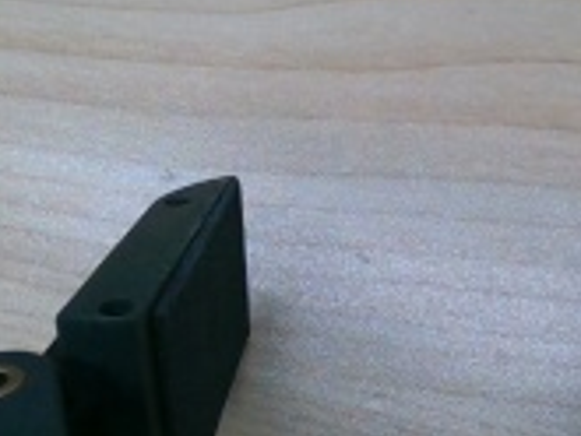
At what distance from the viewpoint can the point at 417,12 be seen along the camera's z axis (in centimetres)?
13.4

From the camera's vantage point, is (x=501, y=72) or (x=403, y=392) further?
(x=501, y=72)

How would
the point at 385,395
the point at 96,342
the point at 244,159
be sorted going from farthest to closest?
the point at 244,159
the point at 385,395
the point at 96,342

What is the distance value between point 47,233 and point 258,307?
0.035m

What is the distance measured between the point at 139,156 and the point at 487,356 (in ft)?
0.205

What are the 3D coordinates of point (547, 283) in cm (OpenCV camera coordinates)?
(3.7, 0.9, 10.7)

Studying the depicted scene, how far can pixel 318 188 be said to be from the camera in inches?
4.69

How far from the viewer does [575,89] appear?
123mm

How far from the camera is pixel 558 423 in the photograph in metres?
0.097

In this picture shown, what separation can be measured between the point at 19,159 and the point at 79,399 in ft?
0.224

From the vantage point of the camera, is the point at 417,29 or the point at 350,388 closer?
the point at 350,388

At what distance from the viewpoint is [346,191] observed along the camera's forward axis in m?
0.118

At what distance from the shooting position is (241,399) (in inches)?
4.11

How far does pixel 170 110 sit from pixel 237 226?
44 mm

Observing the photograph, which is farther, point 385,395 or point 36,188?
point 36,188

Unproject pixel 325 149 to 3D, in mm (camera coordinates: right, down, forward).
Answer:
(6, -11, 122)

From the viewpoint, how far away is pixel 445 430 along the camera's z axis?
0.324 feet

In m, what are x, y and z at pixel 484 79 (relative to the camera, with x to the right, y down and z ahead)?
(0.033, -0.023, 0.126)

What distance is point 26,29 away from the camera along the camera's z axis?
0.141 meters

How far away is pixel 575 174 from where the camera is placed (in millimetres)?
115

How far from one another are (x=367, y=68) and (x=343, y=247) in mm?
34

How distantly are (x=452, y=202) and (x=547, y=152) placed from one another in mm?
18

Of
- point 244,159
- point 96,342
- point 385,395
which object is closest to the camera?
point 96,342
